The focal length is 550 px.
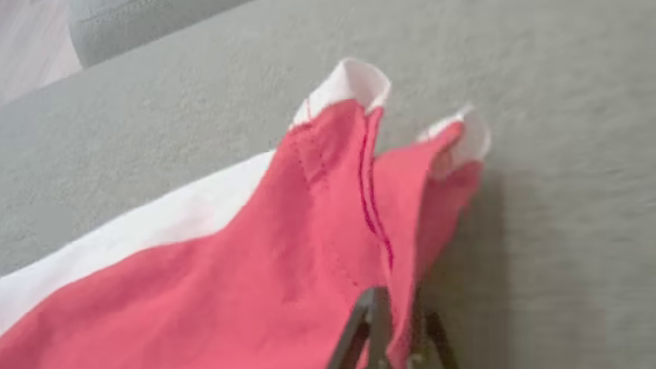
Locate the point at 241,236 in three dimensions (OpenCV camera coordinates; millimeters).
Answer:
(-23, 14, 154)

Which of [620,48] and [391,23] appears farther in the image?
[391,23]

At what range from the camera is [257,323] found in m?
0.14

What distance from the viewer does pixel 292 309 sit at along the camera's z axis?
0.440 ft

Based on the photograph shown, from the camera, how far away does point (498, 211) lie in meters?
0.14

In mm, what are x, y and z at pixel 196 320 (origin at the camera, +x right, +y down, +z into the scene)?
(-35, 36, 147)

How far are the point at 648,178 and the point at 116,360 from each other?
15.0 cm

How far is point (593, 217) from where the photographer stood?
0.428 feet

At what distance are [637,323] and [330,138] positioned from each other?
8.8cm

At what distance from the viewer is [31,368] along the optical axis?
0.17 metres

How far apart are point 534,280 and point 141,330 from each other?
11.0 centimetres

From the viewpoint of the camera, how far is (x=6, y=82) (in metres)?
1.54

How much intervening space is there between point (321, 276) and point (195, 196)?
72mm

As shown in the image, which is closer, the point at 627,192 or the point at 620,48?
the point at 627,192

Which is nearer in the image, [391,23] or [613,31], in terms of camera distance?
[613,31]

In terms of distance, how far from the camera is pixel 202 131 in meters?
0.24

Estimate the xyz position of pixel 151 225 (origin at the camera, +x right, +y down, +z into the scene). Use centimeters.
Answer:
(-5.9, 1.4, 19.3)

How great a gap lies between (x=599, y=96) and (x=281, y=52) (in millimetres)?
142

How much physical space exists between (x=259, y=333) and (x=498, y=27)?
130 millimetres

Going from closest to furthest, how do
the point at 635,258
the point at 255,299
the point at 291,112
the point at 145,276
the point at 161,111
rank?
the point at 635,258 → the point at 255,299 → the point at 145,276 → the point at 291,112 → the point at 161,111

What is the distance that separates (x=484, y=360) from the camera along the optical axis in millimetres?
124

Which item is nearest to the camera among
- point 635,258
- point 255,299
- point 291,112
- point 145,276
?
point 635,258

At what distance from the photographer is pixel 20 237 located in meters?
0.27
